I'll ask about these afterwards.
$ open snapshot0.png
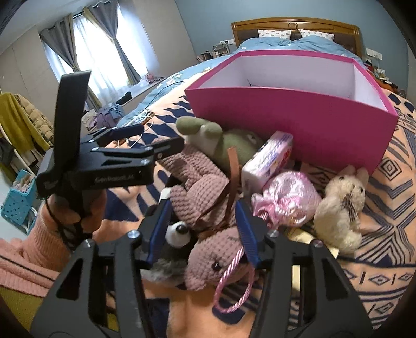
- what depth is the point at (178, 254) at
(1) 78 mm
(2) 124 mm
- (2) 124 mm
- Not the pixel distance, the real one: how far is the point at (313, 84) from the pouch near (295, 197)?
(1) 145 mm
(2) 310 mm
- (2) 310 mm
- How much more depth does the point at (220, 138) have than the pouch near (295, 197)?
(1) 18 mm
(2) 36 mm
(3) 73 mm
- (3) 73 mm
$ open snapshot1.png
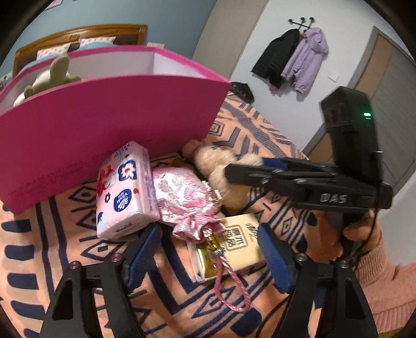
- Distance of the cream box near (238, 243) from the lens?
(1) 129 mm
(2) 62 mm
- (1) 129 mm
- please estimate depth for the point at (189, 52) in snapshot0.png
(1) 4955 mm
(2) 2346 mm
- (2) 2346 mm
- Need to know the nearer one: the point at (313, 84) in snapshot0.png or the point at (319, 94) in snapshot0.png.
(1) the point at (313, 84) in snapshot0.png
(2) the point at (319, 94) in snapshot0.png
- (2) the point at (319, 94) in snapshot0.png
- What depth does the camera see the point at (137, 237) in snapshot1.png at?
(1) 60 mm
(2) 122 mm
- (2) 122 mm
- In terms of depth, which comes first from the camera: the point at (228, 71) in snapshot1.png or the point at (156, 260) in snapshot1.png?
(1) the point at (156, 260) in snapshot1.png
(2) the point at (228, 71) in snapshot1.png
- (1) the point at (156, 260) in snapshot1.png
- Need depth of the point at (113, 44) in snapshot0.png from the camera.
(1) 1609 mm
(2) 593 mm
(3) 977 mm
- (1) 1609 mm
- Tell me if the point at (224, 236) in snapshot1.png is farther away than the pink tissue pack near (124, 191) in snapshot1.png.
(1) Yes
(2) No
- (1) Yes
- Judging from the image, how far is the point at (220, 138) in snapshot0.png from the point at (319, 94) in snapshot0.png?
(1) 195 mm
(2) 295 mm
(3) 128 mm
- (3) 128 mm
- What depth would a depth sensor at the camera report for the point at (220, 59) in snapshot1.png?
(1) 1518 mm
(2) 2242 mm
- (1) 1518 mm
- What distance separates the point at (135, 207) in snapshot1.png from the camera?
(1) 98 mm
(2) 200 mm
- (1) 98 mm
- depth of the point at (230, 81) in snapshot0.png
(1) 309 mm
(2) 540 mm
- (1) 309 mm
